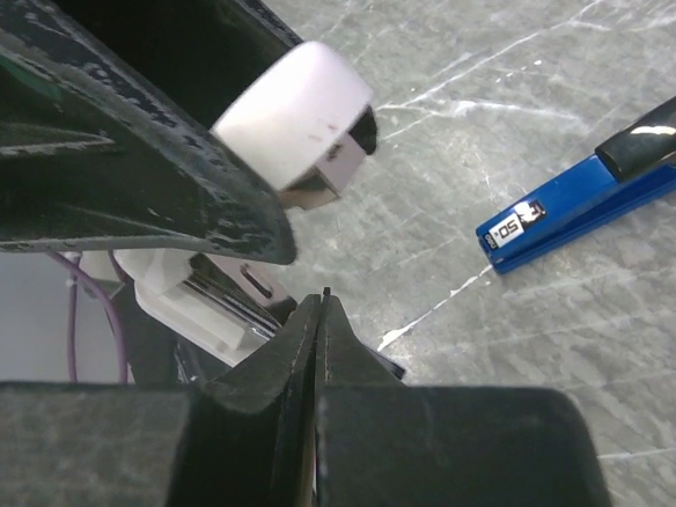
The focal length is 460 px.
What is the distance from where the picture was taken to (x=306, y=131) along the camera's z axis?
7.7 centimetres

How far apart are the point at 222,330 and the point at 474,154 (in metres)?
0.252

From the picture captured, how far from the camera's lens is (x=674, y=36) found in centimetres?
29.5

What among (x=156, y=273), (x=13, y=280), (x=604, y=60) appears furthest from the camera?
(x=13, y=280)

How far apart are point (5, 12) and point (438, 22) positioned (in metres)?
0.370

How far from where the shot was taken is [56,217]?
0.101 m

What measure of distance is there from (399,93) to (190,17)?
0.992 feet

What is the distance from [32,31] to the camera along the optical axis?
69 millimetres

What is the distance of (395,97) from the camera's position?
1.244 ft

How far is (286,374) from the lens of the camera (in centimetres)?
8.4

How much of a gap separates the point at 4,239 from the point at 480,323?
0.277 metres

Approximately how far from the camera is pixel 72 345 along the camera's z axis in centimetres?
48.2

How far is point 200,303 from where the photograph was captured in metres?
0.151

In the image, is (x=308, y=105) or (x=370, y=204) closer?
(x=308, y=105)

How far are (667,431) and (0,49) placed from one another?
1.079 ft

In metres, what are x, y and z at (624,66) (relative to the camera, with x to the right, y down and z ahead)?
(0.195, -0.127, 0.305)

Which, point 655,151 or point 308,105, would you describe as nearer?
point 308,105

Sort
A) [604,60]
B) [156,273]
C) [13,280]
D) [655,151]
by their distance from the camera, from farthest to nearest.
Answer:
1. [13,280]
2. [604,60]
3. [655,151]
4. [156,273]

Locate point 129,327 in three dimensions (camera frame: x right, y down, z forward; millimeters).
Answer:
(-208, 73, 451)

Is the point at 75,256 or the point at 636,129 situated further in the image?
the point at 75,256

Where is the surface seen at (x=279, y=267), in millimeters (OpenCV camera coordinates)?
(-50, 12, 394)

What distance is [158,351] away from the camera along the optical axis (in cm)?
42.9

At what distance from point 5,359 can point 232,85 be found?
0.584m
